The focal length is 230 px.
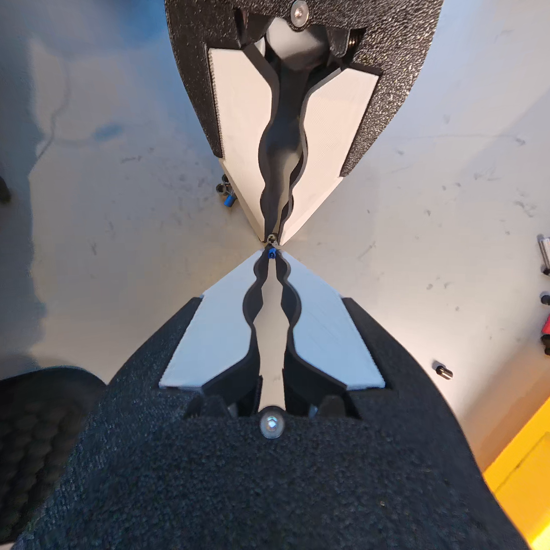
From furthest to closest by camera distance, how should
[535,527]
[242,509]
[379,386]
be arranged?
1. [535,527]
2. [379,386]
3. [242,509]

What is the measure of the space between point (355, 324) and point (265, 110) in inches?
3.78

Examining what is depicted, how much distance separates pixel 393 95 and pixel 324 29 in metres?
0.037

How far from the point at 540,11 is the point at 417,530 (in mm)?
286

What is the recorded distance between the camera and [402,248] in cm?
17.1

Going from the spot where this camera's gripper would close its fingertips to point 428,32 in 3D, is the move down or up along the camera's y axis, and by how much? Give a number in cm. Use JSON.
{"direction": "up", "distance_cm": 6.7}

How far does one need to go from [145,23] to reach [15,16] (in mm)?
89

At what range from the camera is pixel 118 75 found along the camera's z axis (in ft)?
0.527

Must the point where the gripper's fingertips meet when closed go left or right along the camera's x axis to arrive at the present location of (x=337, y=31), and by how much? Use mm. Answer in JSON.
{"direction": "right", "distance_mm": 21}

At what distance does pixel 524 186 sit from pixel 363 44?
168 mm

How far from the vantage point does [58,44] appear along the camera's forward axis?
159 millimetres

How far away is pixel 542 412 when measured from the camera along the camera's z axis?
175mm

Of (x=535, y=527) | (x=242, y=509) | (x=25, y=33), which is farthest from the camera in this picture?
(x=25, y=33)

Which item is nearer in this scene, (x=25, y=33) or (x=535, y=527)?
(x=535, y=527)

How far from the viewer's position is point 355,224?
16.9cm

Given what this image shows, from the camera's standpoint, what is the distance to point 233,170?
12.1cm

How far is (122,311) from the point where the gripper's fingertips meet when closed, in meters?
0.129

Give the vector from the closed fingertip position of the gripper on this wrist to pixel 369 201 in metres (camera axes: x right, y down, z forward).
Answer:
(0.069, -0.039, 0.015)

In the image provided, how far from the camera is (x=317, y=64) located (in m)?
0.107

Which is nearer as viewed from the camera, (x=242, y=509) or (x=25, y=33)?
(x=242, y=509)

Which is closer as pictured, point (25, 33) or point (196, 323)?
point (196, 323)

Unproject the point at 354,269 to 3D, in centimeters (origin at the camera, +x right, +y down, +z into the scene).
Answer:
(6.0, -0.4, 17.3)

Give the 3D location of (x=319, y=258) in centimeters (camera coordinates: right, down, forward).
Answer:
(3.3, -1.2, 17.3)

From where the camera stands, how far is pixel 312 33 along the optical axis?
0.092 metres

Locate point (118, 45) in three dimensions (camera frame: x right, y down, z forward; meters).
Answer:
(-0.107, -0.158, 0.158)

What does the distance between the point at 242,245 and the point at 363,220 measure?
91 millimetres

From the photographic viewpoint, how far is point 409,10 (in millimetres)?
74
